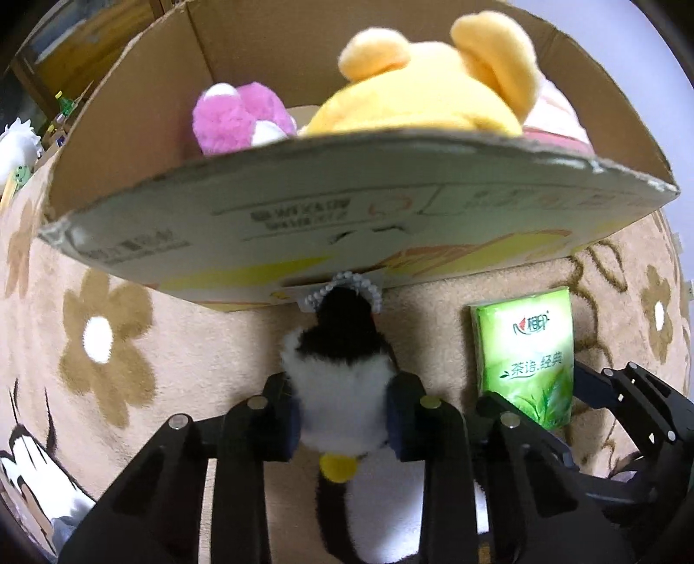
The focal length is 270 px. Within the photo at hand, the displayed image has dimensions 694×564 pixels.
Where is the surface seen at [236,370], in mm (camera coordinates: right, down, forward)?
(-46, 37, 105)

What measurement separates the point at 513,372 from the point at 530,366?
0.012m

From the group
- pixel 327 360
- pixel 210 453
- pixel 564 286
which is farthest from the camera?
pixel 564 286

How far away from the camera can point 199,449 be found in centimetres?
6.1

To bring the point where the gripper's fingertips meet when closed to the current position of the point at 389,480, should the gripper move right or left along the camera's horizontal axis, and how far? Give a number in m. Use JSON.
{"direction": "right", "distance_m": 0.021}

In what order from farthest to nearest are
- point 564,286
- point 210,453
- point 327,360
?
point 564,286 → point 327,360 → point 210,453

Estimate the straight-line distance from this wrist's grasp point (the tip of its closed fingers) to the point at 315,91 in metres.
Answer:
0.157

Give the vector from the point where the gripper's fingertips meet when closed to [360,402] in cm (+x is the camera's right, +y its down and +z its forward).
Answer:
(0.6, 0.7, -4.4)

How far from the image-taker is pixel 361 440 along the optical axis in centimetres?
8.4

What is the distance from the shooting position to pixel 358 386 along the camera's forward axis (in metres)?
0.089

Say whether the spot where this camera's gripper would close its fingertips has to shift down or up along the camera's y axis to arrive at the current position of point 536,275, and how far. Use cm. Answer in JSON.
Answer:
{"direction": "up", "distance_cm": 3.9}

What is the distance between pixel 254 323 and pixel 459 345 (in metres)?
0.091

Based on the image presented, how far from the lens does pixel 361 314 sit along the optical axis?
0.103 meters

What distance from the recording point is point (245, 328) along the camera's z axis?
11.0 centimetres

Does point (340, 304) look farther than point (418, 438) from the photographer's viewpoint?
Yes

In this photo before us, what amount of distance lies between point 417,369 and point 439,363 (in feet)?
0.034

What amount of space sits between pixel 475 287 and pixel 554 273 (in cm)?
6.0

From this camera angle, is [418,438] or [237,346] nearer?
[418,438]

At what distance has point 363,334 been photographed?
0.325 feet

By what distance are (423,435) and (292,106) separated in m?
0.179

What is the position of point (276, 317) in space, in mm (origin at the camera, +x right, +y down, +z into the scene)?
(-28, 14, 112)

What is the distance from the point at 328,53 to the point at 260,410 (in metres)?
0.181

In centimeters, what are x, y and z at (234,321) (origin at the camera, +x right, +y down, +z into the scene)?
(-4.8, 1.7, 11.0)

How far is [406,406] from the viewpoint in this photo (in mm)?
78

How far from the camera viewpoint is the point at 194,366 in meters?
0.104

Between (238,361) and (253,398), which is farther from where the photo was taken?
(238,361)

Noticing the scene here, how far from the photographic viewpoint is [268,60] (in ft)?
0.365
